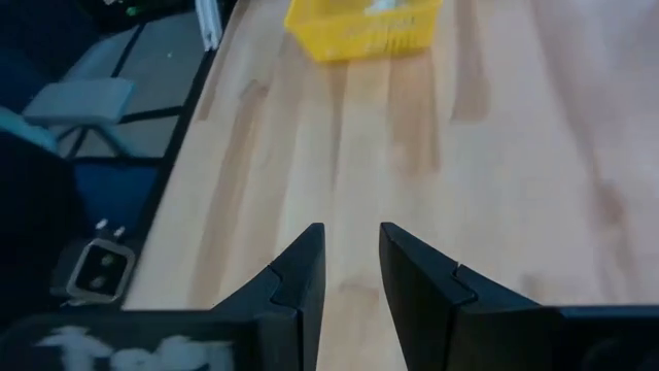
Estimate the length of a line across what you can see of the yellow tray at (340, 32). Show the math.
Actual size ~ 13.7 cm
Edge pixels: (288, 30), (432, 30)
Apparent size = 432 - 288 = 144 px
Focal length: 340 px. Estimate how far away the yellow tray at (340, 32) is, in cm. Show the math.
Distance = focal length * actual size / apparent size = 340 * 13.7 / 144 = 32.3 cm
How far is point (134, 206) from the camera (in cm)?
34.9
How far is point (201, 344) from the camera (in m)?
0.034
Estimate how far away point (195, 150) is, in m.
0.364
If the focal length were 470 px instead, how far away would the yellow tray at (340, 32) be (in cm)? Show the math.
Distance = focal length * actual size / apparent size = 470 * 13.7 / 144 = 44.7 cm
